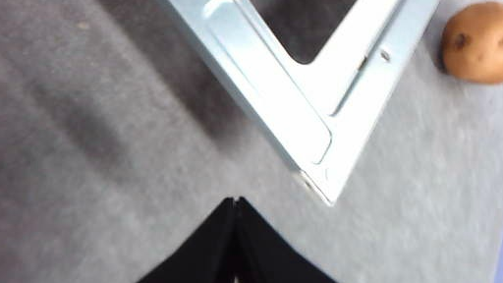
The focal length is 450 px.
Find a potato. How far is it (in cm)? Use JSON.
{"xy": [489, 41], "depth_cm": 32.2}
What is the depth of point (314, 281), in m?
0.084
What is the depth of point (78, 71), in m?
0.163
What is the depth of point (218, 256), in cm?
9.4
